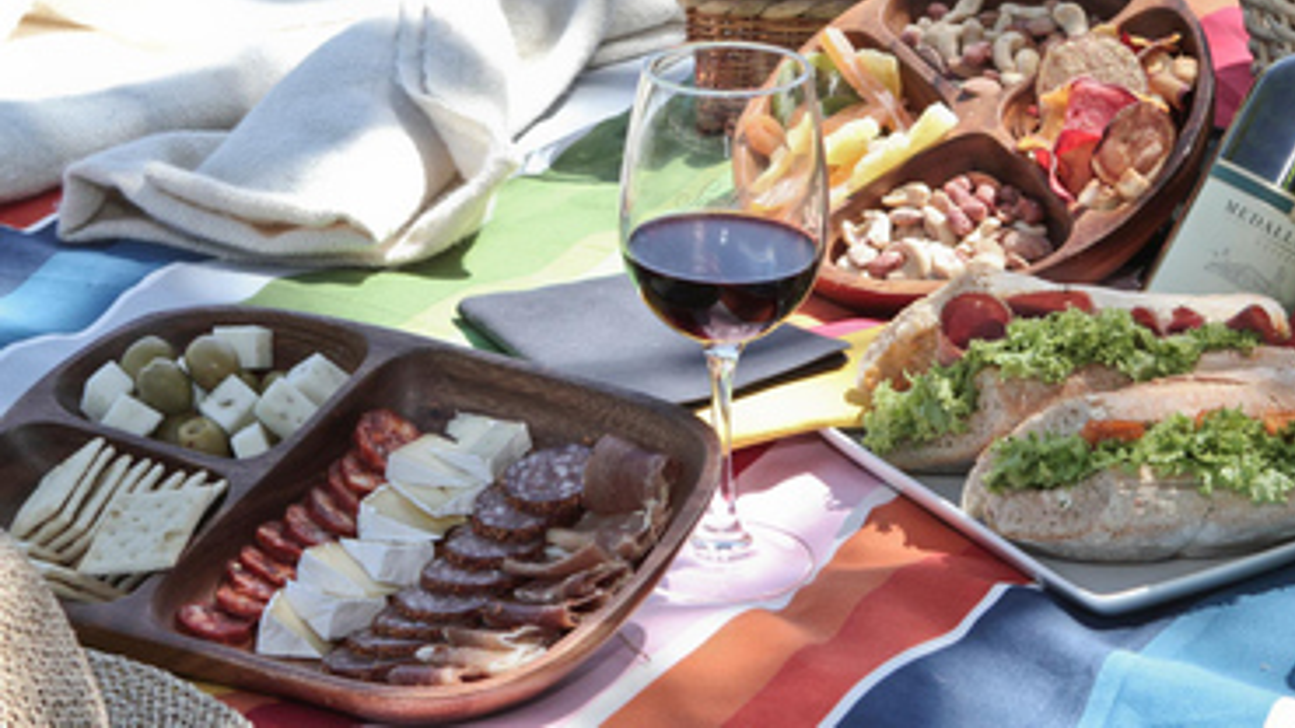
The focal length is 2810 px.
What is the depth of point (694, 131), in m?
1.072
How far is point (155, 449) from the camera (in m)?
1.157
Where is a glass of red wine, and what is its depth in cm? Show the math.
Position in the image: (726, 253)
Edges: (719, 43), (733, 596)
Size in pixels = √((733 - 719)² + (596 - 43)²) = 553 px
Physical size ≈ 21.4 cm
Distance = focal length · physical size / size in pixels = 2810 · 21.4 / 553 = 108.7 cm
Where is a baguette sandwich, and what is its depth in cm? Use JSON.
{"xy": [1202, 463], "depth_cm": 111.8}
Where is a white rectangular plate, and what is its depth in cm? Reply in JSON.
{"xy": [1083, 575], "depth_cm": 113.0}
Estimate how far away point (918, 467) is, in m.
1.207
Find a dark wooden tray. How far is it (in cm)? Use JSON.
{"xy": [1002, 110], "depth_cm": 143.3}
